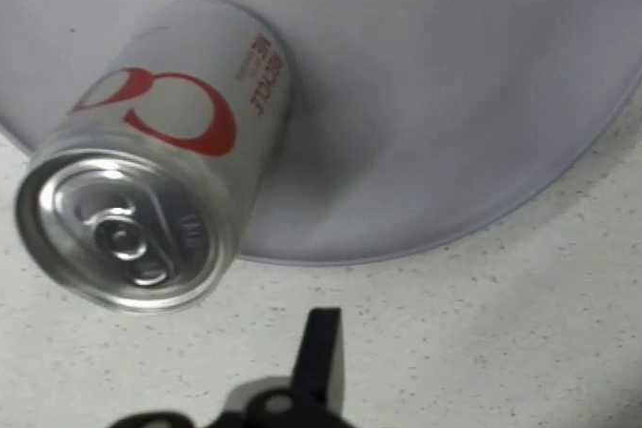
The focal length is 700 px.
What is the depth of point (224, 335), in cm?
35.3
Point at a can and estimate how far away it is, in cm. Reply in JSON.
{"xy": [137, 191], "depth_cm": 17.2}
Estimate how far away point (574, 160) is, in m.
0.266
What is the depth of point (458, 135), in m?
0.276
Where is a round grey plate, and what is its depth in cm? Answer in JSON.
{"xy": [471, 26], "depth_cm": 24.9}
